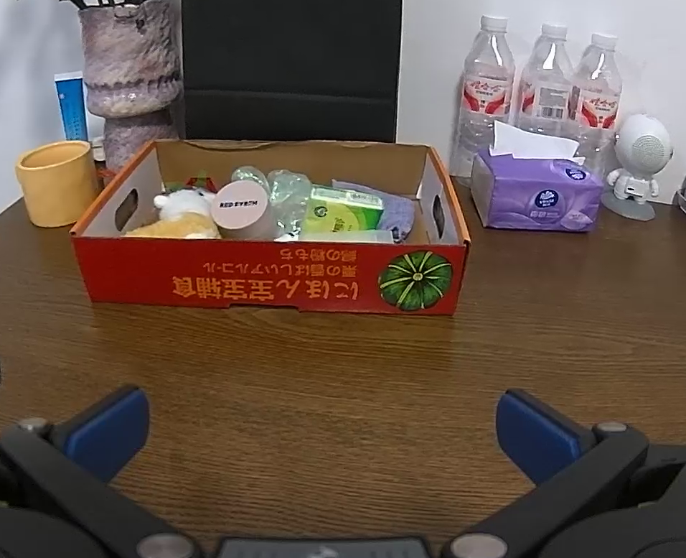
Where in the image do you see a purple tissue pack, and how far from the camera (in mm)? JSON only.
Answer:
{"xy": [536, 197], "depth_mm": 554}

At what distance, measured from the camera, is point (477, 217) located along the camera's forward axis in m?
0.600

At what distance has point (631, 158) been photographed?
1.985 ft

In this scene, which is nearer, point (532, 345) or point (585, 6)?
point (532, 345)

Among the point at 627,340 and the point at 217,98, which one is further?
the point at 217,98

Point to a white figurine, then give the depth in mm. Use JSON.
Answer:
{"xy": [640, 164], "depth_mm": 605}

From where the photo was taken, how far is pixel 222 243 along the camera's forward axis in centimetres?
40.2

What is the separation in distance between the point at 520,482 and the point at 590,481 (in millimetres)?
262

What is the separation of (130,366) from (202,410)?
0.075 meters

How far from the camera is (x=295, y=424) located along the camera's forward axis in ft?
1.124

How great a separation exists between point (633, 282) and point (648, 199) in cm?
21.5

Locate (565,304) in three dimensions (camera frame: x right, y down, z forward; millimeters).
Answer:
(207, 24, 466)

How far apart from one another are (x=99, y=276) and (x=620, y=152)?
62.2 cm

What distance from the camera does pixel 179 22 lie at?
0.628 metres

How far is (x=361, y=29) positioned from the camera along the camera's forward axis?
0.525m

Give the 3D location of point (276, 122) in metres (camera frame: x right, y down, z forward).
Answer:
(-0.076, -0.180, 0.594)

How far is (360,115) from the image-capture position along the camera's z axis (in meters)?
0.577

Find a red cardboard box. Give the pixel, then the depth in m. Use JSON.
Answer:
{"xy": [267, 283], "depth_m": 0.425}

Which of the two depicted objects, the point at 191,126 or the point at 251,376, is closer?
the point at 251,376

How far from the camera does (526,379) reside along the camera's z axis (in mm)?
382
